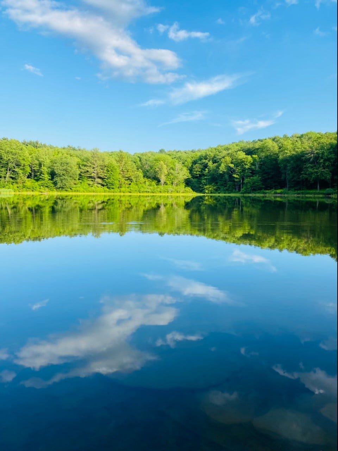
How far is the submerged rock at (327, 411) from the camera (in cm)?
368.4
